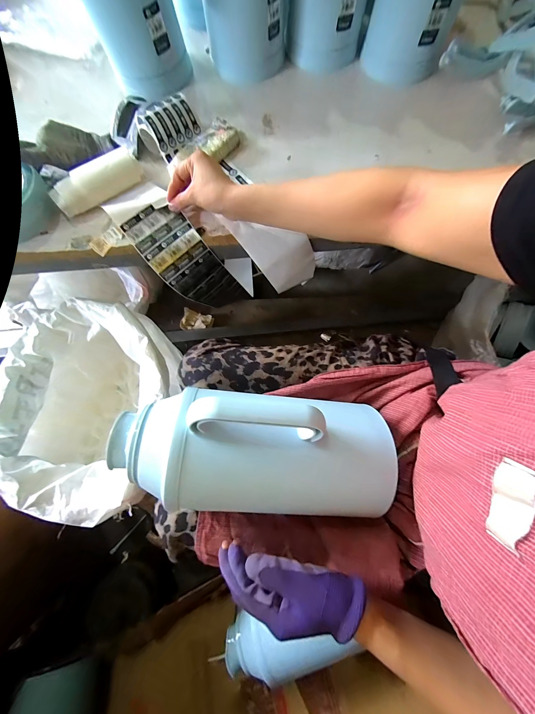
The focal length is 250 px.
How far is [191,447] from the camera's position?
279 mm

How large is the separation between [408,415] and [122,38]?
80.1 centimetres

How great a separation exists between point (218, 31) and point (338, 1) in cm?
22.2

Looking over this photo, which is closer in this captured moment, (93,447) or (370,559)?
(370,559)

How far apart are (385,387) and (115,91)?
815 millimetres

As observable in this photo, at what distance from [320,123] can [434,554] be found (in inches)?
27.08

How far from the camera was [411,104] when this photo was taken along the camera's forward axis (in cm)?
49.4

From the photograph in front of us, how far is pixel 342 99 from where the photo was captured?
20.71 inches

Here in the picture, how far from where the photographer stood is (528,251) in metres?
0.191

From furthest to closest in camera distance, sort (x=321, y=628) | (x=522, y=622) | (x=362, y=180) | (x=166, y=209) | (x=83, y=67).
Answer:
(x=83, y=67), (x=166, y=209), (x=362, y=180), (x=321, y=628), (x=522, y=622)

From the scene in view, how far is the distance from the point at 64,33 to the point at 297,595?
1080 millimetres

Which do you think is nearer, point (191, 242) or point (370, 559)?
point (370, 559)

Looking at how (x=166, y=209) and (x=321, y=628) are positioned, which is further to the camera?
(x=166, y=209)

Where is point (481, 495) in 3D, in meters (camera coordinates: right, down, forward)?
(0.172, 0.111, 0.202)

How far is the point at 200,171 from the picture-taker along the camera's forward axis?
36.0 cm

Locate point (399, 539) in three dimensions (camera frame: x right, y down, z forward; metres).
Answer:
(0.193, 0.266, 0.368)

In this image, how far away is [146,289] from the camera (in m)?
0.778

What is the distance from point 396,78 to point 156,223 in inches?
22.24

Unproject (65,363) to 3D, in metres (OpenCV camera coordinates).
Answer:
(-0.441, 0.013, 0.550)

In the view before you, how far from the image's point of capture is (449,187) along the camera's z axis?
24.5cm

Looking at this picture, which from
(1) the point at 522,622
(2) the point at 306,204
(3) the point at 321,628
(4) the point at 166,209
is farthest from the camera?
(4) the point at 166,209

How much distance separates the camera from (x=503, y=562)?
177mm

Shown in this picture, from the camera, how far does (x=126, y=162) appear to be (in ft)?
1.421
